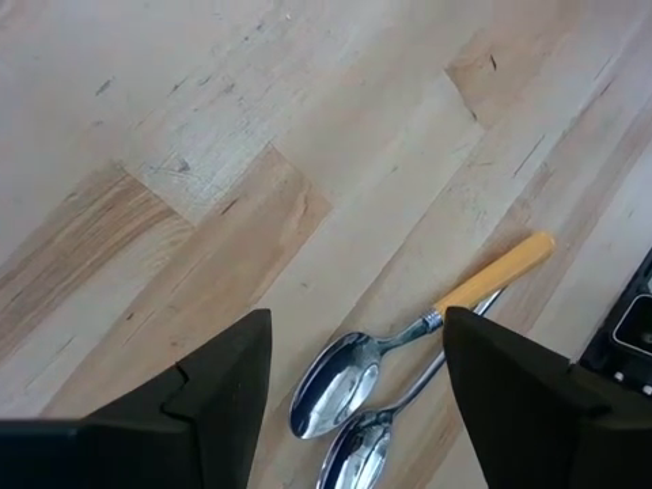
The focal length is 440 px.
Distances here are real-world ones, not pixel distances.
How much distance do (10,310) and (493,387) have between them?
16.4 cm

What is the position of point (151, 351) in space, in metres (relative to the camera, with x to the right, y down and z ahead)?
(-0.073, 0.044, 0.181)

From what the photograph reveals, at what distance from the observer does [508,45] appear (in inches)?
9.49

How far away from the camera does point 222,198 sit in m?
0.184

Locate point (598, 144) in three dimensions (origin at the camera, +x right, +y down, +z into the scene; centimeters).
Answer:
(17.8, -6.5, 28.9)

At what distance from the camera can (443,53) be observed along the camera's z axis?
8.76 inches

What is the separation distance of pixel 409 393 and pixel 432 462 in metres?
0.058

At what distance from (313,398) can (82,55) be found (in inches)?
6.53

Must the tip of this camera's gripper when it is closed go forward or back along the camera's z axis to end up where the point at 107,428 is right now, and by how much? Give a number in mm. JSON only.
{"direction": "back", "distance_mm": 70}

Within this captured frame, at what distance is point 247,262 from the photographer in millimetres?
194

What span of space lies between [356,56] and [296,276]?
0.344 feet

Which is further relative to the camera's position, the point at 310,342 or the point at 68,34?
the point at 310,342

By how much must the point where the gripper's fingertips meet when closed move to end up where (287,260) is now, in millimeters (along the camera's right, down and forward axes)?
(-27, -13, 93)

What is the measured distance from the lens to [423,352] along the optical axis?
0.814 feet

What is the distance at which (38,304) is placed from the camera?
0.526 feet

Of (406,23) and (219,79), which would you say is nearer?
(219,79)

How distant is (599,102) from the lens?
0.926 feet

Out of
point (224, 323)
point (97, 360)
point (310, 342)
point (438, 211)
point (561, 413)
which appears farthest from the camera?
point (438, 211)

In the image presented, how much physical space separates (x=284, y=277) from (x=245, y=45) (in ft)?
0.330

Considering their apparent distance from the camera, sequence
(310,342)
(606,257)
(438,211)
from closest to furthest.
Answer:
1. (310,342)
2. (438,211)
3. (606,257)

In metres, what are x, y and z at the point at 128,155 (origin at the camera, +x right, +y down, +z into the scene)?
(-0.075, -0.034, 0.166)

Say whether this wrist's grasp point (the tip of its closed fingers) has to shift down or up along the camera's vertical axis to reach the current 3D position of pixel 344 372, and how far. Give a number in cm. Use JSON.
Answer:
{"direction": "down", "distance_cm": 4.1}

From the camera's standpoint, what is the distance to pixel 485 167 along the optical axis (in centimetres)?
24.7

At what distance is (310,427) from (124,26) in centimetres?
18.0

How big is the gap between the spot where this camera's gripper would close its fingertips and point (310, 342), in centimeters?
11.1

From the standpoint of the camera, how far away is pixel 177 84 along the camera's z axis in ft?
0.556
